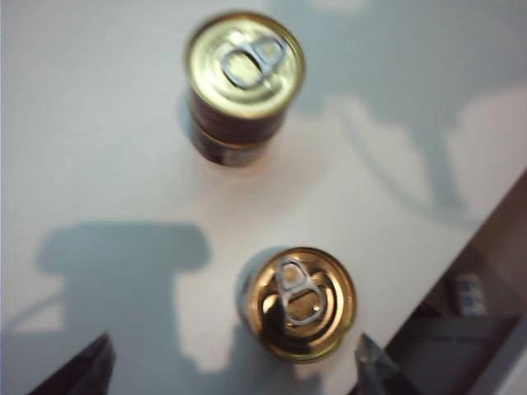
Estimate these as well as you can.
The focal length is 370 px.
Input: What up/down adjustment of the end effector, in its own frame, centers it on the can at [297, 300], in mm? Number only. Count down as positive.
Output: 50
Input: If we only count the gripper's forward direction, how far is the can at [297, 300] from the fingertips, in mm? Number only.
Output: 68
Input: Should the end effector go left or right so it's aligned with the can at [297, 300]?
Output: right
